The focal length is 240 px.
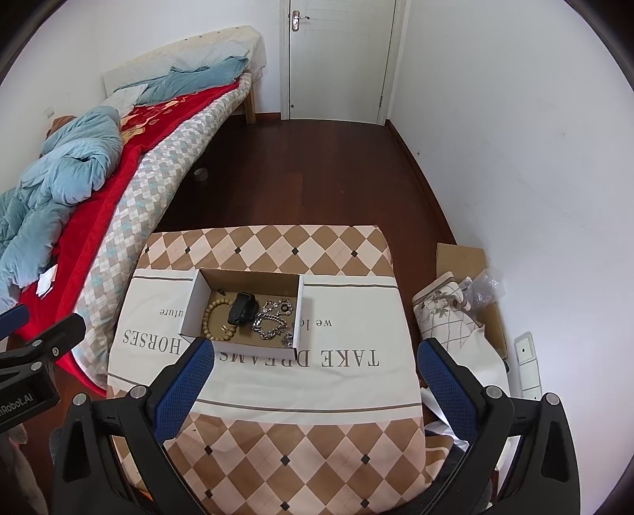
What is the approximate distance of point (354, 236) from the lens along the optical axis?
52.3cm

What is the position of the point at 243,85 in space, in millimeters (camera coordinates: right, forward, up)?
(-479, 1253, 1236)

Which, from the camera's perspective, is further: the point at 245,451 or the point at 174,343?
the point at 174,343

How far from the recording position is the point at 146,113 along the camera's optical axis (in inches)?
41.86

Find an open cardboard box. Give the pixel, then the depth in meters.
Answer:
[192,301], 0.358 meters

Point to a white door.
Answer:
(337, 60)

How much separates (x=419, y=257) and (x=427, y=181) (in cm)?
56.0

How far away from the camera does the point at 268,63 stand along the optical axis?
4.646ft

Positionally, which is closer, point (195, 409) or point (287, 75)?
point (195, 409)

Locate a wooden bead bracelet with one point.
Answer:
(216, 319)

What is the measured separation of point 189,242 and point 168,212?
922 mm

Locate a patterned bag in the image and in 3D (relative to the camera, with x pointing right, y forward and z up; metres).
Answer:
(448,313), at (0.422, 0.685, -0.140)

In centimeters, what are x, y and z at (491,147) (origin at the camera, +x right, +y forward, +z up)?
(69.3, 68.2, 47.6)

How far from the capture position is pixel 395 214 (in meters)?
1.230

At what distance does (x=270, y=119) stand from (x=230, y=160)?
744 millimetres

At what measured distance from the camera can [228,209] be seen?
1201 mm

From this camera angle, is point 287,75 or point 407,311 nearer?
point 407,311

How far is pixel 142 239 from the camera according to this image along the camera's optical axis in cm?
54.4

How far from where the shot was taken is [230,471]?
261 millimetres

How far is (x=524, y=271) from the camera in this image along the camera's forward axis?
579 millimetres

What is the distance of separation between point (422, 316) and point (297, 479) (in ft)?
1.982
